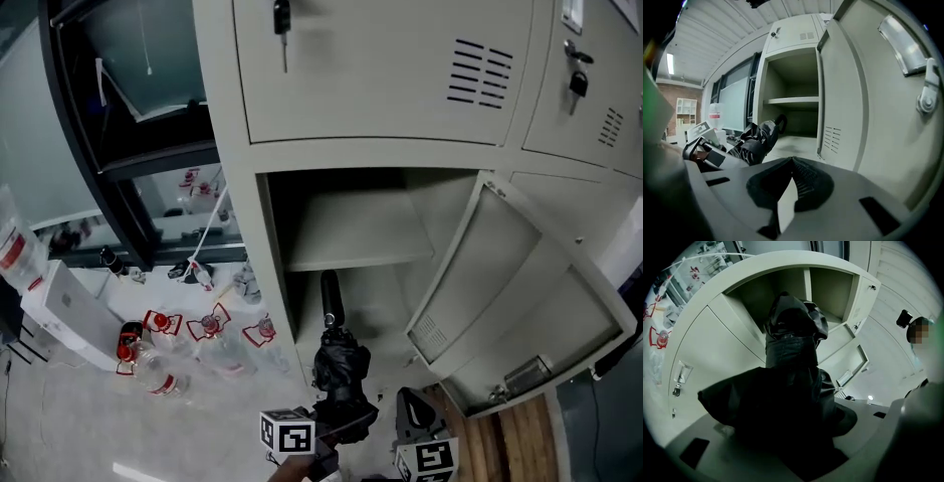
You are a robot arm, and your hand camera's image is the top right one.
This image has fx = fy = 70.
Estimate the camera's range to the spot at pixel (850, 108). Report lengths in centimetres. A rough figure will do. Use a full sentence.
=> Measured from the camera, the spot at pixel (850, 108) is 11 centimetres away.
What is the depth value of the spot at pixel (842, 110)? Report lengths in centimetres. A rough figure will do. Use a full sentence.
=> The depth of the spot at pixel (842, 110) is 13 centimetres.
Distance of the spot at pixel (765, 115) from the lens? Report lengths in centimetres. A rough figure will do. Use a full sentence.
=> The spot at pixel (765, 115) appears at a camera distance of 32 centimetres.
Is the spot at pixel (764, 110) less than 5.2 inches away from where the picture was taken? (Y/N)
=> N
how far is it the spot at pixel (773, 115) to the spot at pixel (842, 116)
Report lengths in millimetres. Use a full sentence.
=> Measured point to point, the spot at pixel (773, 115) and the spot at pixel (842, 116) are 340 millimetres apart.
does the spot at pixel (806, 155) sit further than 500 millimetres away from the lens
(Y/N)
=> N
